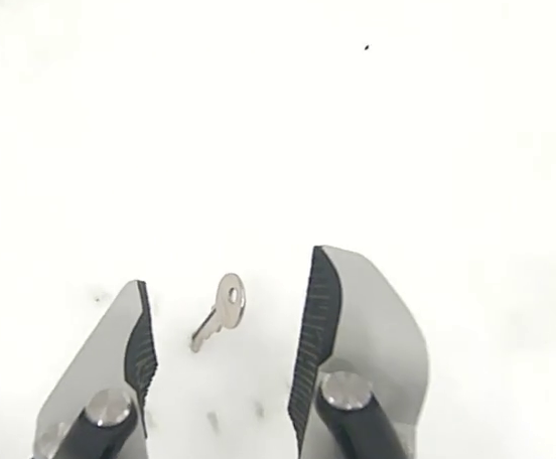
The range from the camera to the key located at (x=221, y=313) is 0.170 m.
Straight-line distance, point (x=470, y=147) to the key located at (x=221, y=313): 0.104 m.
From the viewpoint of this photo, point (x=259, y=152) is 0.184 m away.
